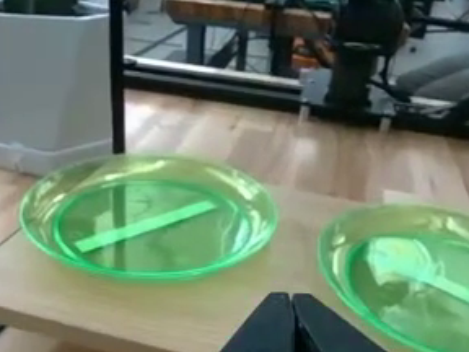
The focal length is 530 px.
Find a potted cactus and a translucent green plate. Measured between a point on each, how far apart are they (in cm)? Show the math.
Potted cactus: pixel (36, 35), depth ≈ 43.5 cm
Translucent green plate: pixel (134, 215), depth ≈ 35.1 cm
Gap in the image plane ≈ 18.2 cm
Depth gap = 43.5 - 35.1 = 8.4 cm
Straight-line distance = √(gap in the image plane² + depth gap²) = √(18.2² + 8.4²) = 20.0 cm
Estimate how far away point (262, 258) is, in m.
0.324
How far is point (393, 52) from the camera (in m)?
0.677
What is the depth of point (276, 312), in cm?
9.4
